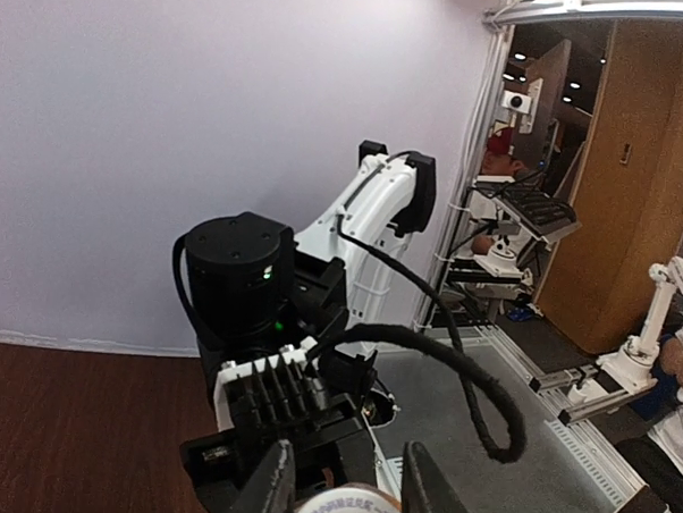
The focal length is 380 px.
Question: Looking at this photo, what's the depth of the surface at (371, 76)? Answer in a sentence.
Answer: Its depth is about 61.0 cm.

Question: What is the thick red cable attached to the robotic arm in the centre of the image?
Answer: The thick cable on the robotic arm is black rather than red.

Question: Can you measure the point at (352, 507) to the surface at (171, 75)? Tell me briefly.
Answer: Roughly 63.0 cm.

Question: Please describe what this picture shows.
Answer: The picture shows a white and black robotic arm with a thick black cable in front of a pale wall, with dark gripper fingers around a round, white-topped object at the bottom edge and further robotic equipment and a wooden panel on the right.

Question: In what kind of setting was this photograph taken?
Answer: It was taken indoors, in a robotics workspace with a pale wall and a metal frame.

Question: Need the farther of the surface at (171, 75) and the point at (352, 507) from the camera. Tell me briefly.
Answer: The surface at (171, 75), I'd say.

